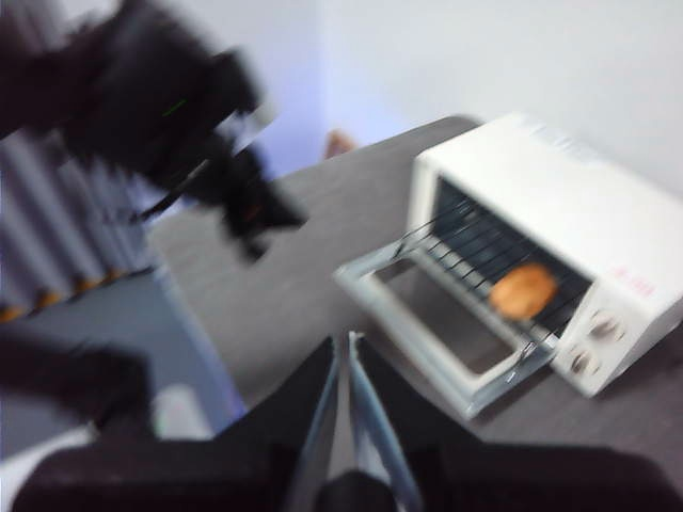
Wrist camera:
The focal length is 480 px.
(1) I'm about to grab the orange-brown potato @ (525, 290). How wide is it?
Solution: Looks like 8.3 cm.
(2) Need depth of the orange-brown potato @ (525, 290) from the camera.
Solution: Roughly 61.0 cm.
